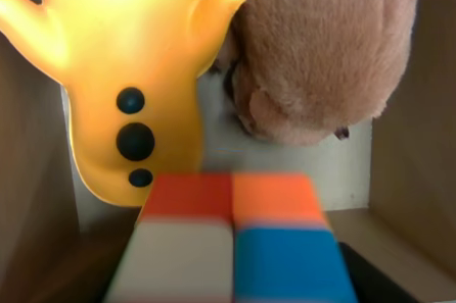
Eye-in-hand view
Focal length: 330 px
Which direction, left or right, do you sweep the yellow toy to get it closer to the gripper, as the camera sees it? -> right
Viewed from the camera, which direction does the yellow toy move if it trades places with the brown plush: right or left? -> right
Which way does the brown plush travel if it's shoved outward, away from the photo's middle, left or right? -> right
